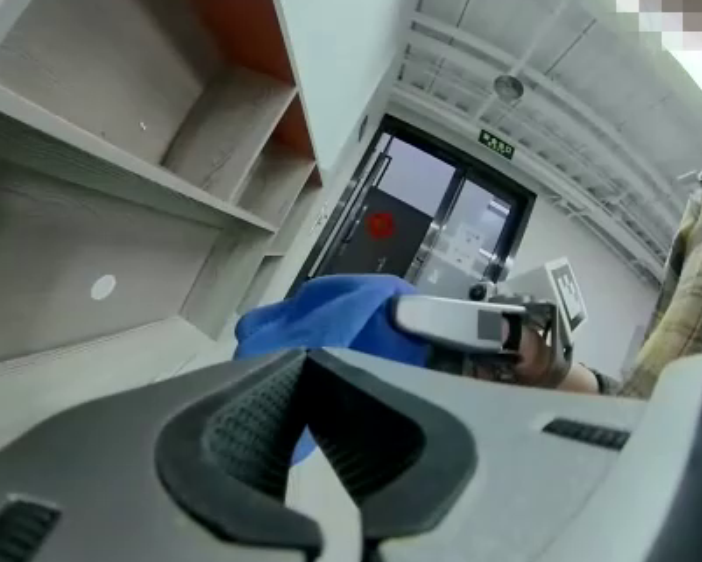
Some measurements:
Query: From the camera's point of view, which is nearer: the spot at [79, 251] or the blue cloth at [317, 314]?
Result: It looks like the blue cloth at [317, 314] is nearer.
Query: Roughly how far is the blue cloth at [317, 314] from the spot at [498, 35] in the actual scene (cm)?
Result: About 227.4 cm apart.
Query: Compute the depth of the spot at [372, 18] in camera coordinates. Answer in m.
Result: The depth is 0.729 m.
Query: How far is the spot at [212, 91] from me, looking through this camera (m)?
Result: Around 0.299 m.
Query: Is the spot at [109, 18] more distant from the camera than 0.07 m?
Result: yes
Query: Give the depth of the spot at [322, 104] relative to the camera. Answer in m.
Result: Approximately 0.792 m.
